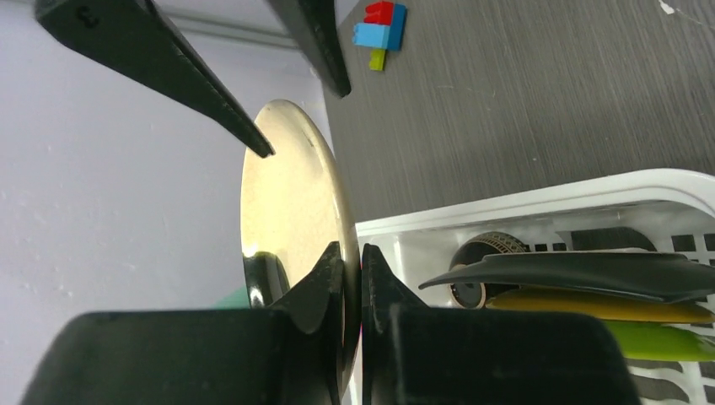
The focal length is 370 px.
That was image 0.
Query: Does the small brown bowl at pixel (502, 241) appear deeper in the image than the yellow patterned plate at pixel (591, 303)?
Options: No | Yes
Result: Yes
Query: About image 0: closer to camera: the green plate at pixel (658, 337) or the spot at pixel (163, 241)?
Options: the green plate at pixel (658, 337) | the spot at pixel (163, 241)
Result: the green plate at pixel (658, 337)
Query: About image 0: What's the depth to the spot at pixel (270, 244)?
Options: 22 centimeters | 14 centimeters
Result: 22 centimeters
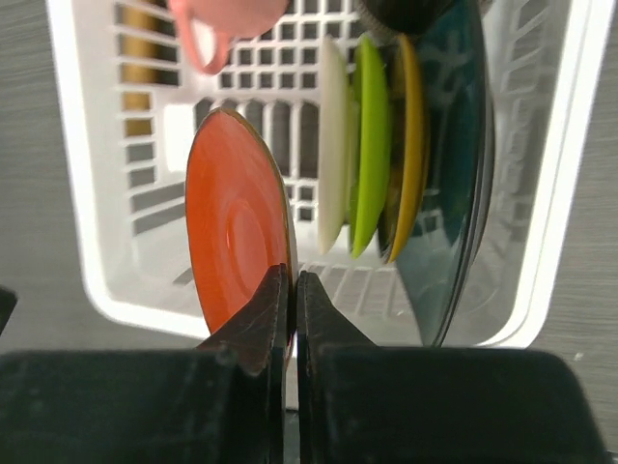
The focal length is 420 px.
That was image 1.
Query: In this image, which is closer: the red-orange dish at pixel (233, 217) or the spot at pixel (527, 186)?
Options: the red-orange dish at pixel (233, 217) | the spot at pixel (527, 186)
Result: the red-orange dish at pixel (233, 217)
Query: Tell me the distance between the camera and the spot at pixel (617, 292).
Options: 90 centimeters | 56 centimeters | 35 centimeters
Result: 35 centimeters
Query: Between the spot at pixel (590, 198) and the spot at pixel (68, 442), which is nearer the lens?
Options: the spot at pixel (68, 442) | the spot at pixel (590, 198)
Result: the spot at pixel (68, 442)
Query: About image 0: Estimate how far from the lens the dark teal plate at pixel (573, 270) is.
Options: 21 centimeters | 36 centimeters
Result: 21 centimeters
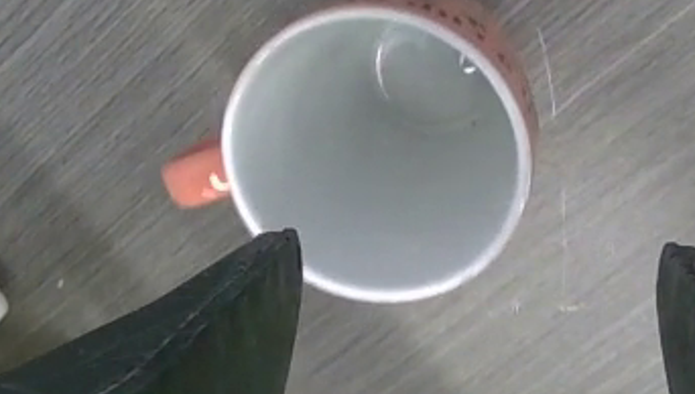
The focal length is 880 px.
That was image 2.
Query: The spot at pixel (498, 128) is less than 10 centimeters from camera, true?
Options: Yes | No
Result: No
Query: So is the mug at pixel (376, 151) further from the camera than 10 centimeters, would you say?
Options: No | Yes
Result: Yes
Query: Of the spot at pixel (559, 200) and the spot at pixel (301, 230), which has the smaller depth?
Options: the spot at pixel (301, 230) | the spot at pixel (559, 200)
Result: the spot at pixel (301, 230)
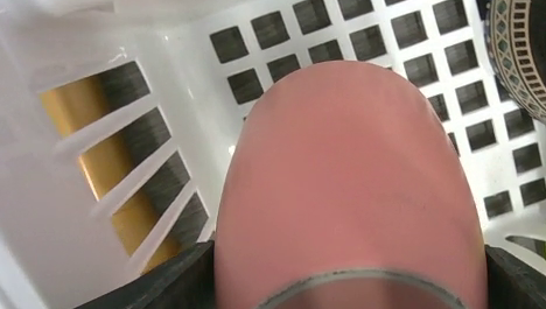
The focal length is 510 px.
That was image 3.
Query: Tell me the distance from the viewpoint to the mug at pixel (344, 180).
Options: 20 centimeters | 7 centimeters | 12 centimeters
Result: 12 centimeters
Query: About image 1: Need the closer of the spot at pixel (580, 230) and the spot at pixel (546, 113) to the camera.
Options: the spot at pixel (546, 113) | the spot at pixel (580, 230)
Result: the spot at pixel (546, 113)
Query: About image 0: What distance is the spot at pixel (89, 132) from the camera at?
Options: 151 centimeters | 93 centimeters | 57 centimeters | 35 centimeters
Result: 57 centimeters
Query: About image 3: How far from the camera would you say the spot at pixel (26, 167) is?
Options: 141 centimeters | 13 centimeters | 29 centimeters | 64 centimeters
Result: 13 centimeters
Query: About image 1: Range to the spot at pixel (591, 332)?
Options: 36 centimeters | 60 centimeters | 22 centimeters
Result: 36 centimeters
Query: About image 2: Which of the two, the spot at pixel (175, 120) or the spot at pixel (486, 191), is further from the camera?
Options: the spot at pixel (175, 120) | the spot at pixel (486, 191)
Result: the spot at pixel (175, 120)
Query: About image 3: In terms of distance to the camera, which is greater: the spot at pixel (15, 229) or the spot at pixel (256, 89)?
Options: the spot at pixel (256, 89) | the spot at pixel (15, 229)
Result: the spot at pixel (256, 89)
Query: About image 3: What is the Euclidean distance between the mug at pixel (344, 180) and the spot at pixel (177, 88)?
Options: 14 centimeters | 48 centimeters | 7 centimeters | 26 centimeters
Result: 14 centimeters
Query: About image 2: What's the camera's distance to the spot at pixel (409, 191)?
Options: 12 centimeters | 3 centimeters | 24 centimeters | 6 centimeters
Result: 24 centimeters
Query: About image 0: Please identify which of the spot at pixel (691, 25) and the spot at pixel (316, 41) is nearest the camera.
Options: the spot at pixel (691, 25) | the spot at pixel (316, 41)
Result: the spot at pixel (316, 41)
